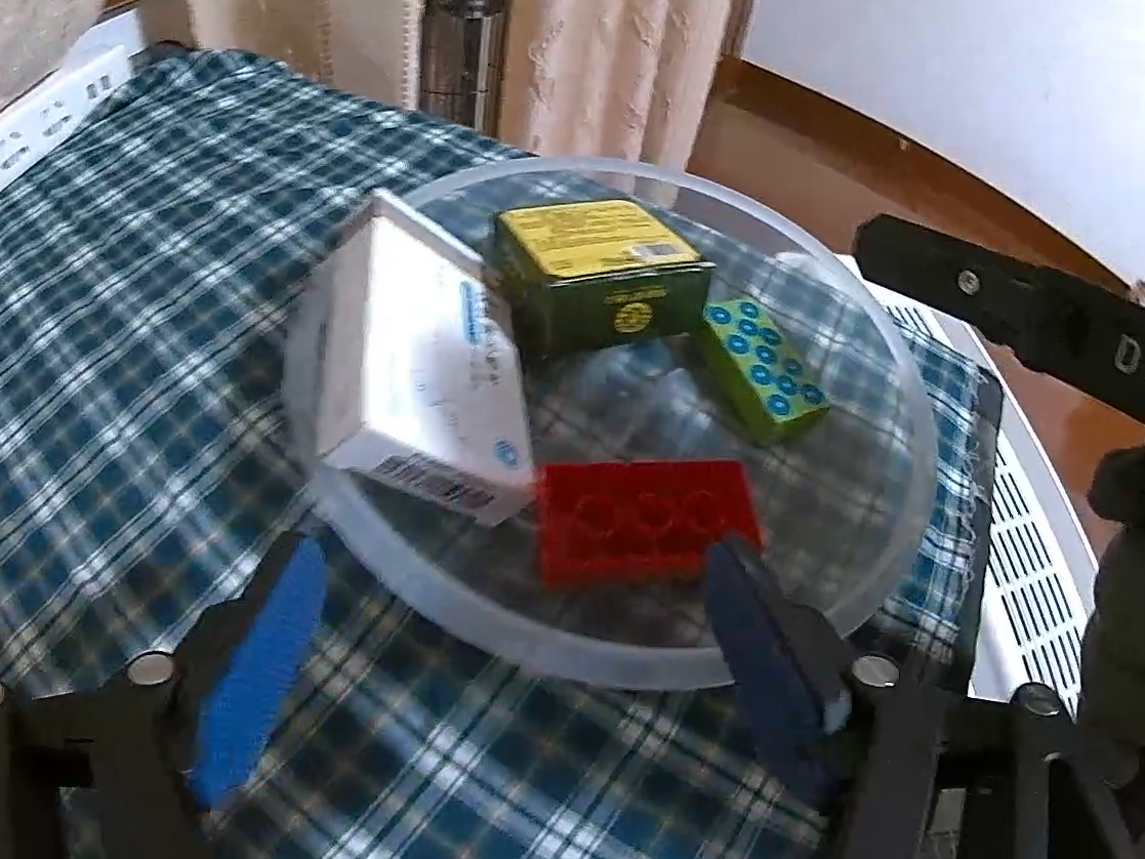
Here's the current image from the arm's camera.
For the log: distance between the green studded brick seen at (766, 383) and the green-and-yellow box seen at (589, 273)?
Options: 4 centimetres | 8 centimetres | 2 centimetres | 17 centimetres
8 centimetres
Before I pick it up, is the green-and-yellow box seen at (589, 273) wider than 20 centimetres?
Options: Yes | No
No
